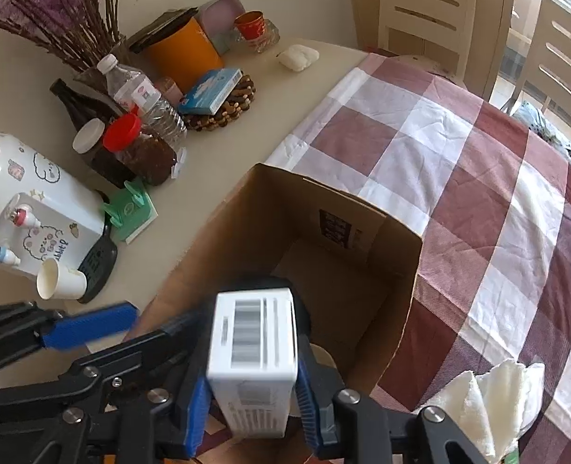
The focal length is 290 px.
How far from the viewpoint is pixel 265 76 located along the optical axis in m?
0.503

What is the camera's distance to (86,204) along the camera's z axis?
397 millimetres

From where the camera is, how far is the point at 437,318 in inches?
11.27

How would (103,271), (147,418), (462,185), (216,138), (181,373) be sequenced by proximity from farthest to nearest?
(216,138), (103,271), (462,185), (181,373), (147,418)

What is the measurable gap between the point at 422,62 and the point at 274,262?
37.54 inches

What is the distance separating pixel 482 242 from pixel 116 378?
39.1cm

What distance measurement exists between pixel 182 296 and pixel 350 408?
0.180 meters

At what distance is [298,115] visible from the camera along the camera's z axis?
443mm

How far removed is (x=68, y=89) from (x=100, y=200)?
0.227 meters

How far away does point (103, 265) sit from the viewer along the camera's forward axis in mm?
397

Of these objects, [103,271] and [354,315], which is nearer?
[354,315]

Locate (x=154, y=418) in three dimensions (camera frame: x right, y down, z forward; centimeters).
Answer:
(-3.5, 5.0, 6.0)

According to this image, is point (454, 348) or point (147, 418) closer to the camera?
point (147, 418)

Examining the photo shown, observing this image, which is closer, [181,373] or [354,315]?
[181,373]

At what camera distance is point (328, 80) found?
1.514 feet

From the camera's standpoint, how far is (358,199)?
19.2cm

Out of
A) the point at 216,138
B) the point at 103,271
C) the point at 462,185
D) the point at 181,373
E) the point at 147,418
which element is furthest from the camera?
the point at 216,138

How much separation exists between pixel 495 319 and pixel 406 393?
14.2 cm

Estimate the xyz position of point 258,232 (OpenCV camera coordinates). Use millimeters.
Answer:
(-25, 0, 271)

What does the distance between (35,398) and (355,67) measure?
22.92 inches

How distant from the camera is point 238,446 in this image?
197 mm

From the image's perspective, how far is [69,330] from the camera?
11.3 centimetres

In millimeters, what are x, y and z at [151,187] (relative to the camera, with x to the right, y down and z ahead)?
(-227, -81, 455)
